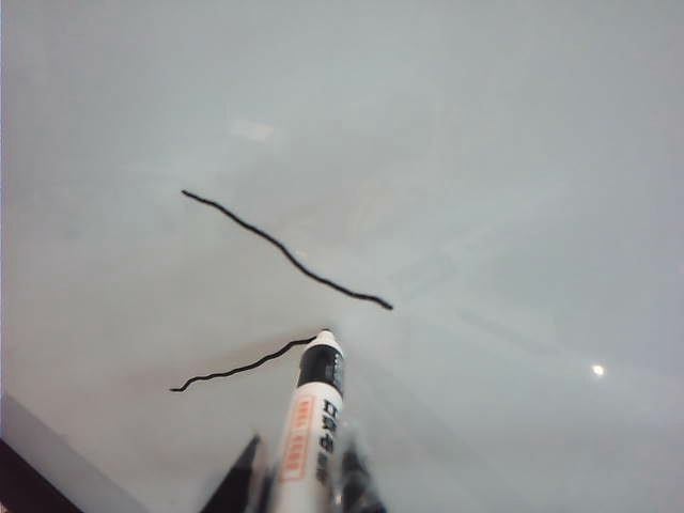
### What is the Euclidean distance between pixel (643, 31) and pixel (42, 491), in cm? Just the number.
56.8

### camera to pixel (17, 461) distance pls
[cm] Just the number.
47.8

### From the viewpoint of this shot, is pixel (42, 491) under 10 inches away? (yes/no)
No

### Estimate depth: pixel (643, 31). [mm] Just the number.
150

